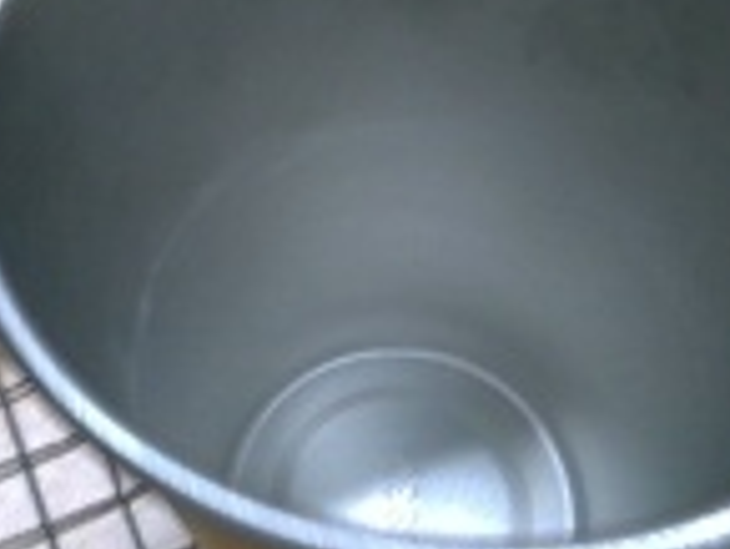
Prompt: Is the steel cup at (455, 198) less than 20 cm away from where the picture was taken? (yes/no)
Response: yes

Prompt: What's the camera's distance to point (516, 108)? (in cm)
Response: 13.4 cm

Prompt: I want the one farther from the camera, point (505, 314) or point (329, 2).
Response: point (505, 314)

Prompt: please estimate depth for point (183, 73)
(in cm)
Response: 11.5 cm

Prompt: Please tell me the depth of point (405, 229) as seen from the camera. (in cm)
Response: 14.8 cm

